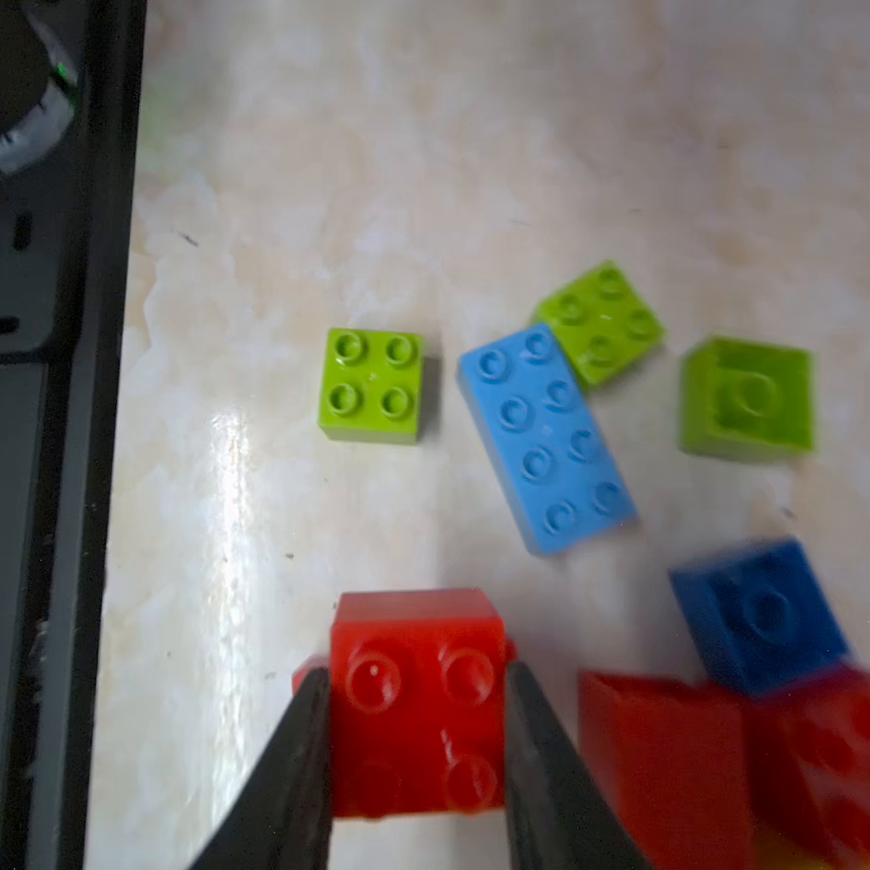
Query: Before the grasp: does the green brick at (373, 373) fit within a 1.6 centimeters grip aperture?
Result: no
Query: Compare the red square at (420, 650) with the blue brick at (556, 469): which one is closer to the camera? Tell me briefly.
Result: The red square is nearer the lens.
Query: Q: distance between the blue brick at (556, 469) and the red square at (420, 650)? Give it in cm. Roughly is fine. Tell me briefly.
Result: Approximately 8 centimeters.
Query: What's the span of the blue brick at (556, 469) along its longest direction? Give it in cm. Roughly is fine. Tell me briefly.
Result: Around 6 centimeters long.
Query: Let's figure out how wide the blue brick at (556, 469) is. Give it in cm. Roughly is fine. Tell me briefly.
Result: 3 centimeters or so.
